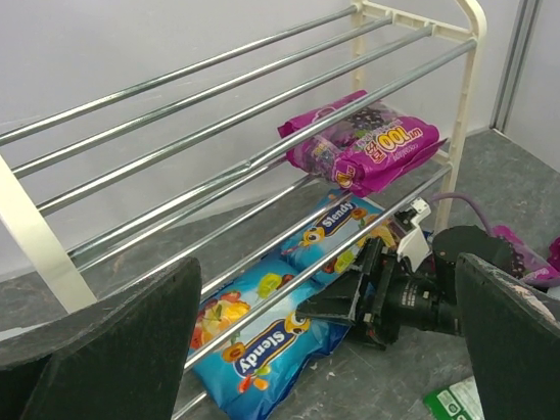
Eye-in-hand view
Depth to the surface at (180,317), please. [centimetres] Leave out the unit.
13.2
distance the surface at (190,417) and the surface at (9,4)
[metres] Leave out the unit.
0.540
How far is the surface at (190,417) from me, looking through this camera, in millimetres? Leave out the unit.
547
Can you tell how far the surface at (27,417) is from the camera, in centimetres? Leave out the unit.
6.9
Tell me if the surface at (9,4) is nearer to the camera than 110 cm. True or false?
True
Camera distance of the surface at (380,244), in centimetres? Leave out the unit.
49.2
